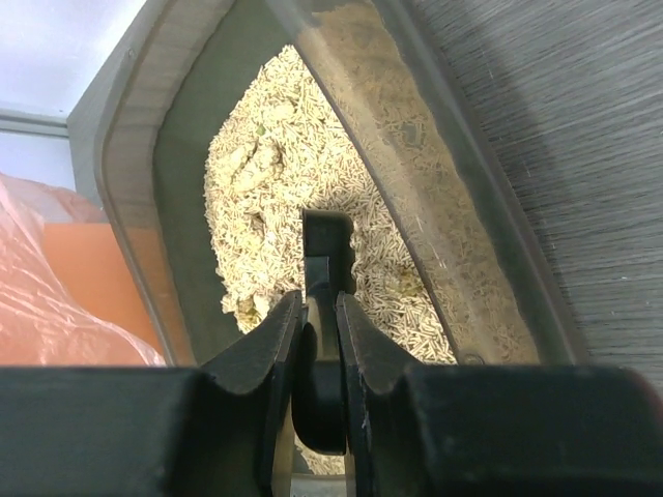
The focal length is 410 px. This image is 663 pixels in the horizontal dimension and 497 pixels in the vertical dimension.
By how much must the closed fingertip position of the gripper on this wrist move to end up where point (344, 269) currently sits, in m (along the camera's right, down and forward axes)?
(0.011, -0.010, 0.044)

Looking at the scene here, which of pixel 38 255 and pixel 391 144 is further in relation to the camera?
pixel 38 255

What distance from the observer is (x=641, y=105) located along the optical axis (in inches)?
6.55

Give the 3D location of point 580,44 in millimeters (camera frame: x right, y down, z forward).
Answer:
(114, -93, 179)

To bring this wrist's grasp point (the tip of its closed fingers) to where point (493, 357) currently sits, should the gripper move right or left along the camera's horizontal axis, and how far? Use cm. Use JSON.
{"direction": "right", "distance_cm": 5.7}

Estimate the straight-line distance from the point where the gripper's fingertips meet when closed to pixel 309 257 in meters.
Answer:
0.05

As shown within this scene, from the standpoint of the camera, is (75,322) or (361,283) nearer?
(361,283)

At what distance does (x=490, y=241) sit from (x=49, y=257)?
0.935 ft

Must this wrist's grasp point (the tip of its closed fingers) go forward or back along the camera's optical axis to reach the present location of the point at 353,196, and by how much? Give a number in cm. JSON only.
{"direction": "forward", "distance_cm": 11.0}

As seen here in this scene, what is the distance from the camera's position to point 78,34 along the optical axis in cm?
53.0

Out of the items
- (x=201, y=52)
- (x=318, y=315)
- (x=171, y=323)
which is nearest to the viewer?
(x=318, y=315)

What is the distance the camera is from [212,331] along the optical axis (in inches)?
12.79

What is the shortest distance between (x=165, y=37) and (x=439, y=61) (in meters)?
0.16

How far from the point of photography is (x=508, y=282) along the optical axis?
0.475ft

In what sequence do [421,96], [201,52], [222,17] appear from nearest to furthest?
1. [421,96]
2. [222,17]
3. [201,52]

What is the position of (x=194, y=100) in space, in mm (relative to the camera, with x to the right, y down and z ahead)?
(-102, -118, 313)

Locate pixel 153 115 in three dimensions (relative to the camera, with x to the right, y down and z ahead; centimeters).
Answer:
(-12.8, -10.3, 30.1)

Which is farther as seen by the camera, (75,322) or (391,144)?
(75,322)

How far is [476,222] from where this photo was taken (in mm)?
149

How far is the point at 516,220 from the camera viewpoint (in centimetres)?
14.6

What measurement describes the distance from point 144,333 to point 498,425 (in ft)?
1.07

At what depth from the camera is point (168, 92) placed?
0.29 metres

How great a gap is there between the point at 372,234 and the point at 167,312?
0.17 m

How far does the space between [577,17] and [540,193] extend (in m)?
0.08

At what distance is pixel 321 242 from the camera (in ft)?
0.64

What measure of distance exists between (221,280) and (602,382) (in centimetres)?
32.5

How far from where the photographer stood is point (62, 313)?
0.909 ft
